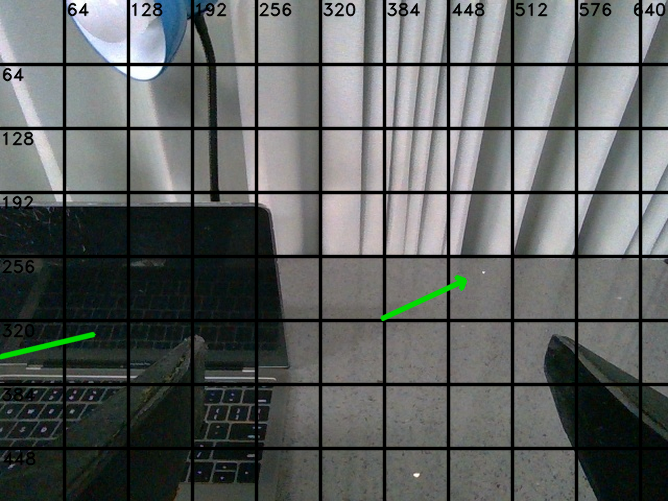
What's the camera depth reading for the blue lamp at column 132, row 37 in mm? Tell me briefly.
About 345 millimetres from the camera.
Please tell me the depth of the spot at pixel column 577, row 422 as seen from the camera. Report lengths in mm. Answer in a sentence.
I'd say 89 millimetres.
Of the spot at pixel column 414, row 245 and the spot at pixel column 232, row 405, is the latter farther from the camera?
No
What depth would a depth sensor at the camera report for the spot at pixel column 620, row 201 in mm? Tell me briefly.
Looks like 589 millimetres.
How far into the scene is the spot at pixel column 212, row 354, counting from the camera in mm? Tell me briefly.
About 414 millimetres.
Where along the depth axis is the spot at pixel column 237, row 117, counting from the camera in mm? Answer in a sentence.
That's 545 millimetres.
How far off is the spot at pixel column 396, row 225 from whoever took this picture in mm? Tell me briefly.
About 606 millimetres.
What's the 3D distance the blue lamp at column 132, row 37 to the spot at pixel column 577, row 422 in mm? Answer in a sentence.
I get 404 millimetres.
